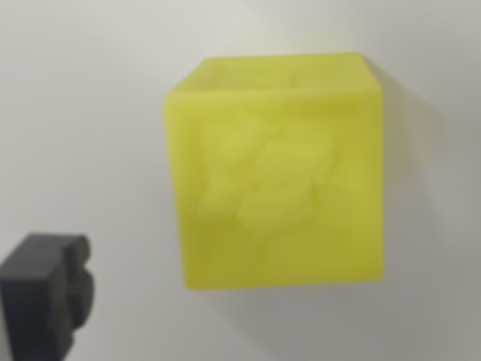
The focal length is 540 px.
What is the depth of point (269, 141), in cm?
13.3
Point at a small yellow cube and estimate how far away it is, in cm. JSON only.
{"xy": [274, 136], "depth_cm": 13.3}
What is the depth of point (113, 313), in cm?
20.1
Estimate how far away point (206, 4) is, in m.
0.171
